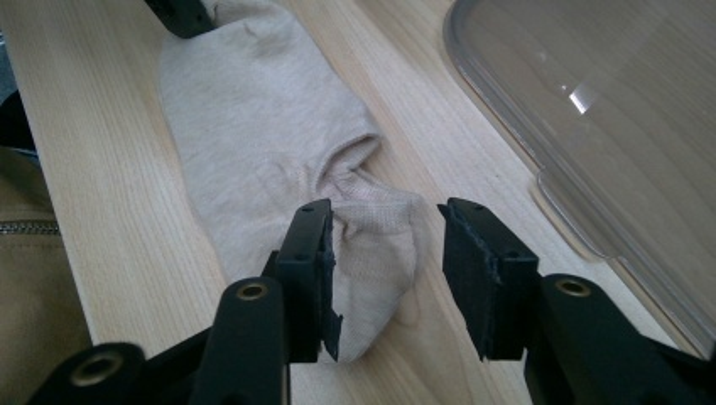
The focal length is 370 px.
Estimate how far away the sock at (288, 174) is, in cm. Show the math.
Real size ~ 8.8 cm
Edge pixels: (202, 226), (374, 123)
Size in pixels = sqrt((374 - 202)**2 + (226 - 123)**2) = 200 px
Distance = focal length * real size / size in pixels = 370 * 8.8 / 200 = 16.3 cm
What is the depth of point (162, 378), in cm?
6.0
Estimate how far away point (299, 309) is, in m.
0.07
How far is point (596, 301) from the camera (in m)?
0.06
